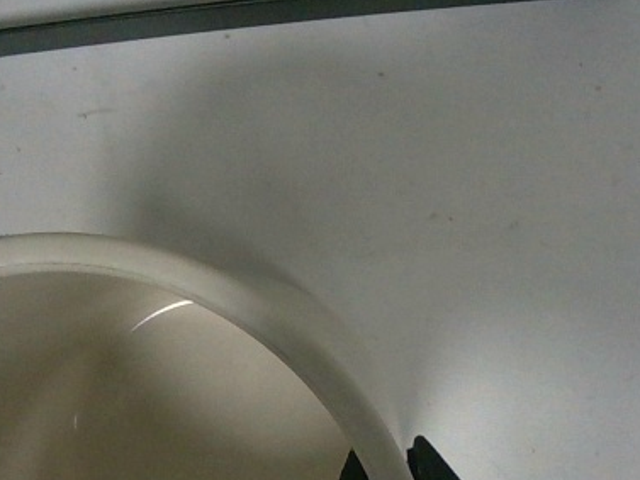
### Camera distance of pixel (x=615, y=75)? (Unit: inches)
around 6.5 in

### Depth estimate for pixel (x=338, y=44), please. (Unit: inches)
around 6.9 in

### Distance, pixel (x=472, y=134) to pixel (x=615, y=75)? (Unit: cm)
around 3.6 cm

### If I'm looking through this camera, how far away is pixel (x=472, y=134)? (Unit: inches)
around 6.7 in

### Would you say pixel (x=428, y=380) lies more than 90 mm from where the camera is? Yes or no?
yes

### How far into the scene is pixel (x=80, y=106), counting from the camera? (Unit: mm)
around 184 mm

